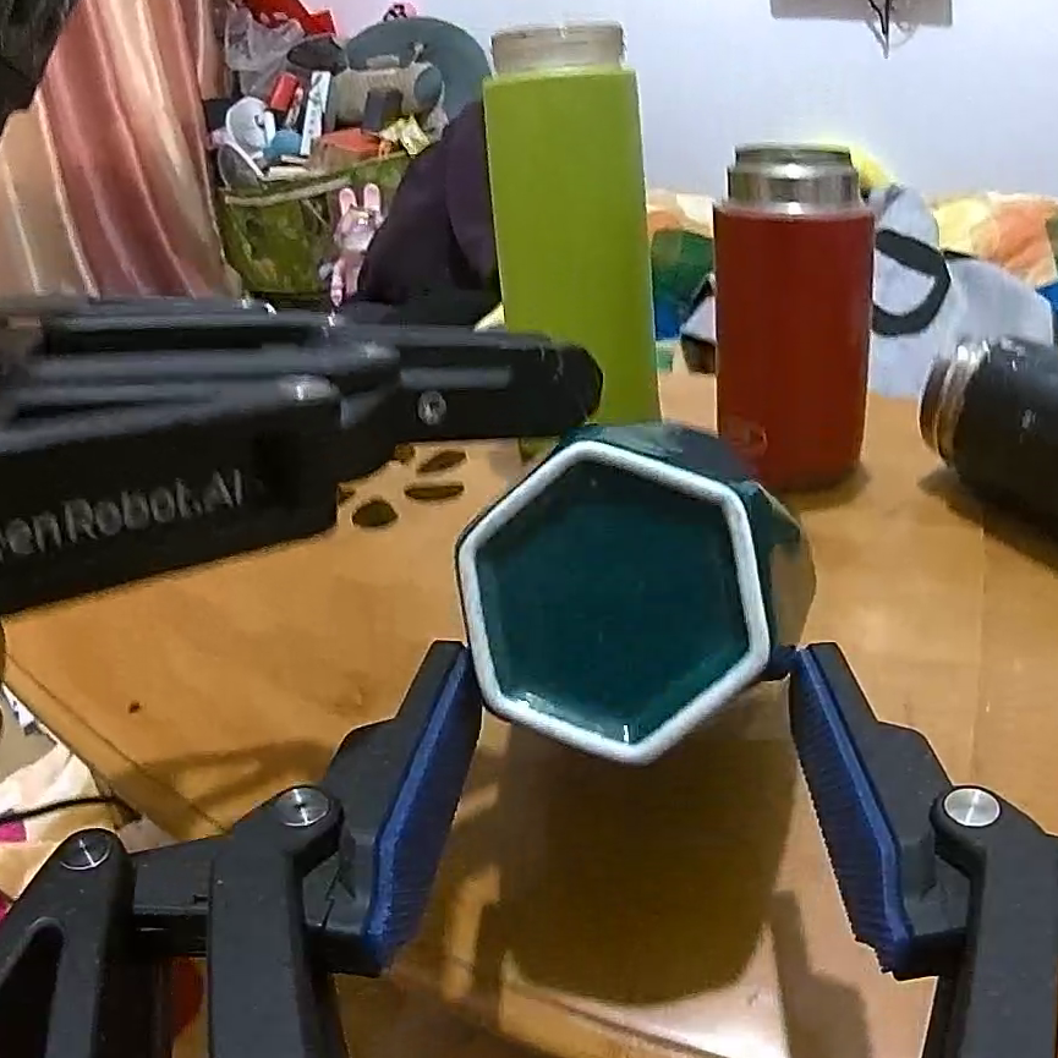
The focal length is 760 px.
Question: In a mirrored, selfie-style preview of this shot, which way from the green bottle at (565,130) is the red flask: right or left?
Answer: left

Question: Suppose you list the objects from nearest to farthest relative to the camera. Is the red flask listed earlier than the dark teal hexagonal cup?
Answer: no

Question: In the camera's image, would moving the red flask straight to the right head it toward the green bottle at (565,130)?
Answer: no

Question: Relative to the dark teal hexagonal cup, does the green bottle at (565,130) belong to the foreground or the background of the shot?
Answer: the background

